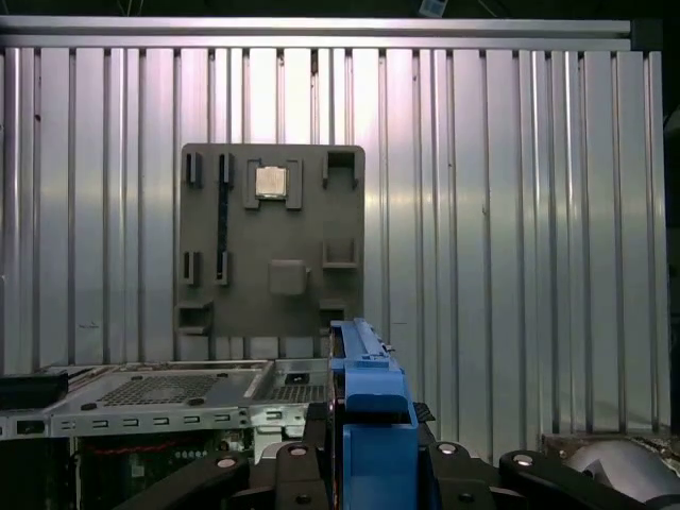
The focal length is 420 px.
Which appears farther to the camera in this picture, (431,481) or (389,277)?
(389,277)

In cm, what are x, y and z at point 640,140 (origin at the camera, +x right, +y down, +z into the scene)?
(36.6, -14.4, 50.4)

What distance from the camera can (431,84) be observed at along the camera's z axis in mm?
498

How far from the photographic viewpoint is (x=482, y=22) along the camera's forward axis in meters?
0.495

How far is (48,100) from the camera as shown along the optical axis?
1.581ft

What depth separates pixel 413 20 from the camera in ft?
1.621

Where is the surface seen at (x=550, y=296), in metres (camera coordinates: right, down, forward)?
(0.252, 0.044, 0.495)

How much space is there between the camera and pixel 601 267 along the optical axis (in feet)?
1.633

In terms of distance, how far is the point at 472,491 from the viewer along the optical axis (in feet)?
0.303

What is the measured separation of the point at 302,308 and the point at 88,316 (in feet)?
0.802

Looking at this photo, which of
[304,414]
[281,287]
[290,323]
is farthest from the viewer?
[290,323]

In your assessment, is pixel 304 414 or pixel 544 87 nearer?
pixel 304 414

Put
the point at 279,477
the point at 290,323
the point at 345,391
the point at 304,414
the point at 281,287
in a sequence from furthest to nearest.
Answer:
1. the point at 290,323
2. the point at 281,287
3. the point at 304,414
4. the point at 345,391
5. the point at 279,477

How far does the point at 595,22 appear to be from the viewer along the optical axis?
499 mm

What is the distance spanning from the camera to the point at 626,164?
0.502 meters

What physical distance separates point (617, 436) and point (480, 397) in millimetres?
167

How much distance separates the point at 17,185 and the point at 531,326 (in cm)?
61.8

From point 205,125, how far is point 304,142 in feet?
0.381

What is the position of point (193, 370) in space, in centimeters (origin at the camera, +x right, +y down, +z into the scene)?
(-14.5, 11.1, 42.4)

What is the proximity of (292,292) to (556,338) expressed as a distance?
0.339 metres

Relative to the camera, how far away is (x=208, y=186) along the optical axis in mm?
477

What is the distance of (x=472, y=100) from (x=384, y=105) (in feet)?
0.346
